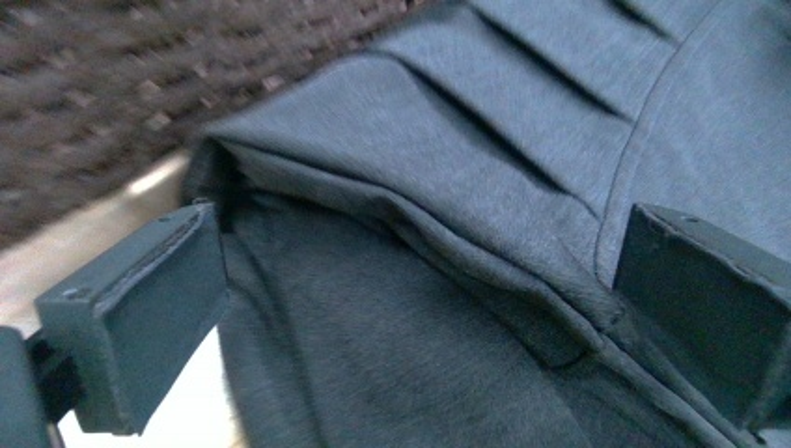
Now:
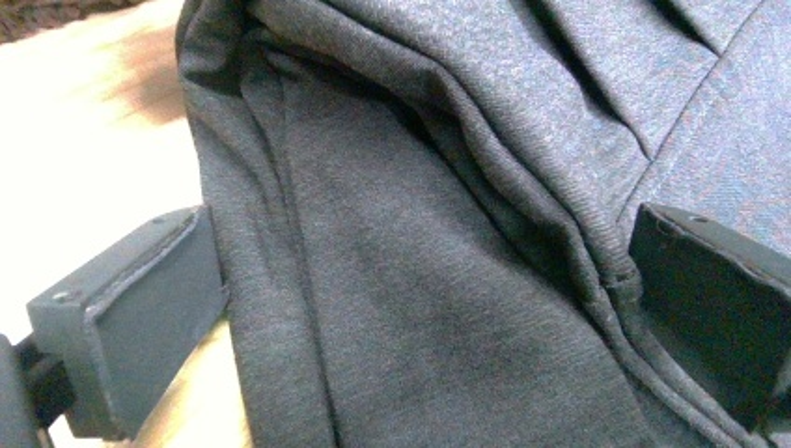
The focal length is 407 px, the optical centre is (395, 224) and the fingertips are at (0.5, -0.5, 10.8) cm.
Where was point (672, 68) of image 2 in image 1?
[597, 141]
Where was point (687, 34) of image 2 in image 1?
[604, 110]
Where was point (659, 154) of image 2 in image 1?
[606, 214]
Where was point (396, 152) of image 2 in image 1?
[370, 264]
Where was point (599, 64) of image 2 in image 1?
[536, 151]
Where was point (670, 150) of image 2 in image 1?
[614, 210]
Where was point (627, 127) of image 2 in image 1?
[574, 197]
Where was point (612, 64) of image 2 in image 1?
[547, 148]
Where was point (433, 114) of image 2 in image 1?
[395, 223]
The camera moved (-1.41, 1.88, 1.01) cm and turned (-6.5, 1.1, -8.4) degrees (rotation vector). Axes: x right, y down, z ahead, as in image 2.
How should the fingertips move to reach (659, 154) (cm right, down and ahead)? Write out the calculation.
Match in image 1: (606, 214)
Lens distortion: small
Corrected for the turn = (606, 214) rotated by (6.5, -1.1, 8.4) degrees = (600, 198)
Shift in x = 600 − 659 = -59 px
Pixels from centre = 600 − 395 = 205 px
Depth = (focal length × move right − pixels from centre × move ahead) ÷ shift = (407 × (-1.41) − 205 × 1.01) ÷ (-59) = (-573.87 − 207.05) ÷ (-59) = -780.92 ÷ (-59) = 13.2 cm
Right of the camera = (x − centre x) × depth ÷ focal length = (659 − 395) × 13.2 ÷ 407 = 8.6 cm
Down from the camera = (y − centre y) × depth ÷ focal length = (154 − 224) × 13.2 ÷ 407 = -2.3 cm
From the fingertips = (right, down, depth) − fingertips = (8.6, -2.3, 13.2) − (0.5, -0.5, 10.8) = (8.1, -1.8, 2.4) cm
Between the fingers? no
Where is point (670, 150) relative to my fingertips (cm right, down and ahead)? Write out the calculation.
Match in image 1: (614, 210)
Lens distortion: small
Corrected for the turn = (614, 210) rotated by (6.5, -1.1, 8.4) degrees = (608, 196)
Shift in x = 608 − 670 = -62 px
Pixels from centre = 608 − 395 = 213 px
Depth = (focal length × move right − pixels from centre × move ahead) ÷ shift = (407 × (-1.41) − 213 × 1.01) ÷ (-62) = (-573.87 − 215.13) ÷ (-62) = -789 ÷ (-62) = 12.7 cm
Right of the camera = (x − centre x) × depth ÷ focal length = (670 − 395) × 12.7 ÷ 407 = 8.6 cm
Down from the camera = (y − centre y) × depth ÷ focal length = (150 − 224) × 12.7 ÷ 407 = -2.3 cm
From the fingertips = (right, down, depth) − fingertips = (8.6, -2.3, 12.7) − (0.5, -0.5, 10.8) = (8.1, -1.8, 1.9) cm
Between the fingers? no
